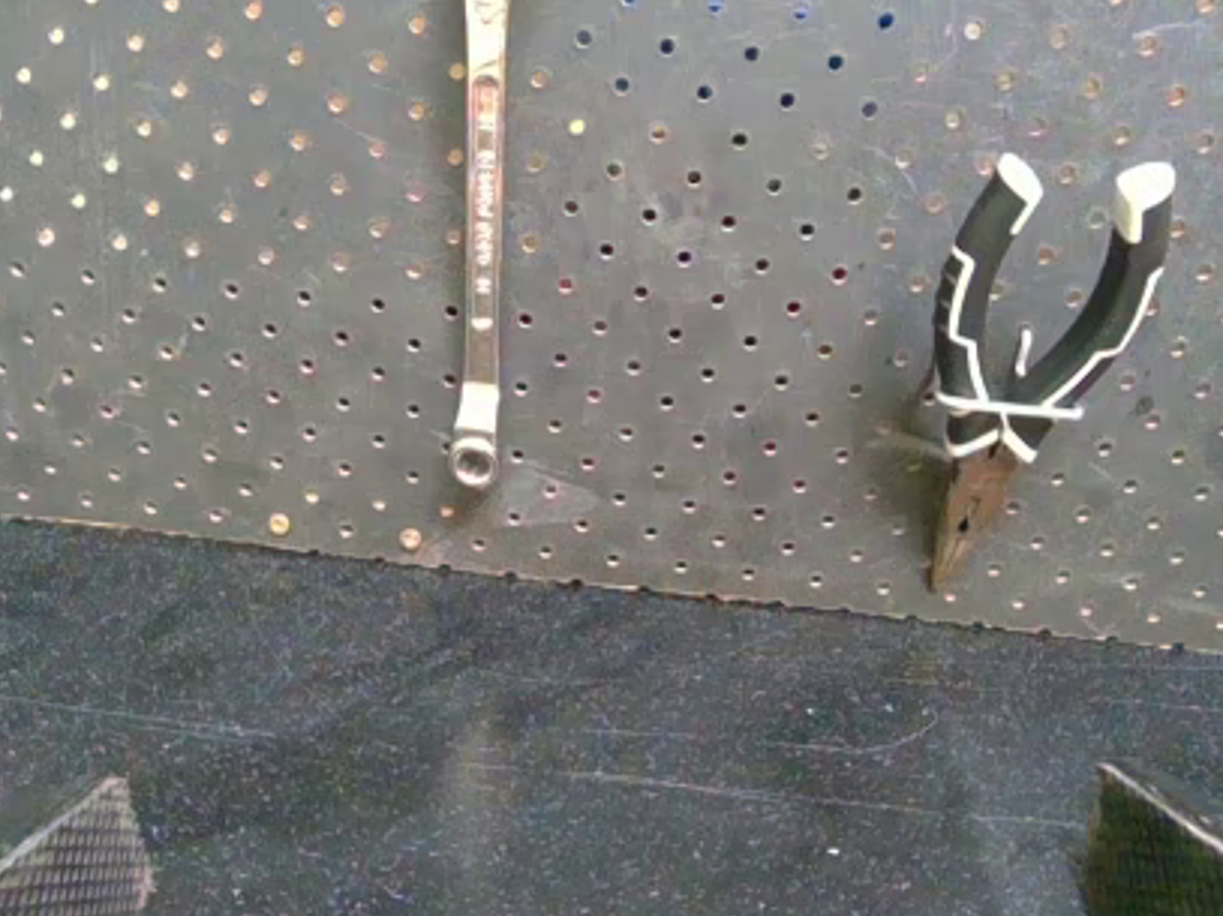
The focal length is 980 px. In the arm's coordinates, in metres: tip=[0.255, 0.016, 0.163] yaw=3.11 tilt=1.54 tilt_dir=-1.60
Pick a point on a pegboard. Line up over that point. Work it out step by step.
Pegboard: at (76, 169)
Spot straight below the gripper: below the picture
Error right in the picture ≈ -0.191 m
Error up in the picture ≈ 0.260 m
Picture right, in the arm's axes = (cos(yaw), sin(yaw)) = (cos(3.11), sin(3.11)) = (-1.000, 0.032)
Picture up, in the arm's axes = (-sin(yaw), cos(yaw)) = (-0.032, -1.000)
Move = error right × picture right + error up × picture up = -0.191 × (-1.000, 0.032) + 0.260 × (-0.032, -1.000) = (0.183, -0.266) m
Target = tip + move = (0.255, 0.016) + (0.183, -0.266) = (0.438, -0.250) m
Length of the move = √(0.183² + (-0.266)²) = 0.323 m
Lined up before the move (within 0.02 m)? 0.323 ≥ 0.02, so no
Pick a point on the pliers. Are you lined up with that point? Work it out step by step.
Pliers: at (1005, 412)
Spot straight below the gripper: below the picture
Error right in the picture ≈ 0.121 m
Error up in the picture ≈ 0.215 m
Picture right, in the arm's axes = (cos(yaw), sin(yaw)) = (cos(3.11), sin(3.11)) = (-1.000, 0.032)
Picture up, in the arm's axes = (-sin(yaw), cos(yaw)) = (-0.032, -1.000)
Move = error right × picture right + error up × picture up = 0.121 × (-1.000, 0.032) + 0.215 × (-0.032, -1.000) = (-0.128, -0.211) m
Target = tip + move = (0.255, 0.016) + (-0.128, -0.211) = (0.127, -0.195) m
Length of the move = √((-0.128)² + (-0.211)²) = 0.247 m
Lined up (within 0.02 m)? 0.247 ≥ 0.02, so no
